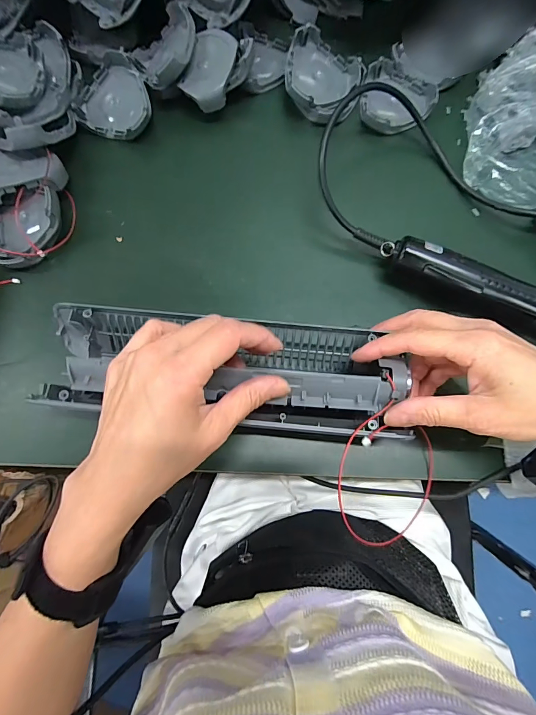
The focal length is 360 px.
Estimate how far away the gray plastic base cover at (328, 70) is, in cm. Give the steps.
Endpoints: (294, 32), (362, 80)
Physical size ≈ 8.9 cm
Size in pixels = √((362 − 294)² + (80 − 32)²) = 83 px
Distance = focal length × physical size ÷ size in pixels = 360 × 8.9 ÷ 83 = 38.6 cm
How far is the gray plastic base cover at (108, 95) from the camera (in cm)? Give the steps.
Endpoints: (131, 60), (89, 131)
Physical size ≈ 8.7 cm
Size in pixels = √((131 − 89)² + (131 − 60)²) = 82 px
Distance = focal length × physical size ÷ size in pixels = 360 × 8.7 ÷ 82 = 38.2 cm
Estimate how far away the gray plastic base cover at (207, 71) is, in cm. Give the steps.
Endpoints: (229, 33), (199, 109)
Physical size ≈ 8.7 cm
Size in pixels = √((229 − 199)² + (109 − 33)²) = 82 px
Distance = focal length × physical size ÷ size in pixels = 360 × 8.7 ÷ 82 = 38.2 cm
